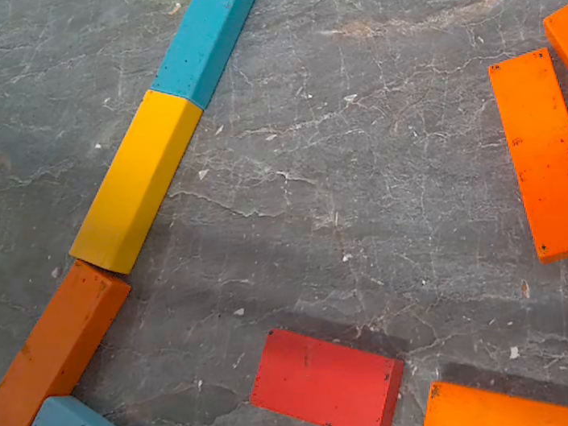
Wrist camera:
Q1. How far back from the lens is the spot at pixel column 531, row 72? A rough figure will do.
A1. Roughly 9 inches.

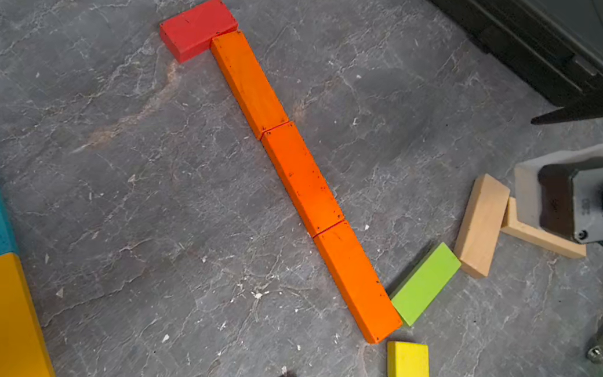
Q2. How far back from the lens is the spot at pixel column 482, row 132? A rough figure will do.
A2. Roughly 16 inches.

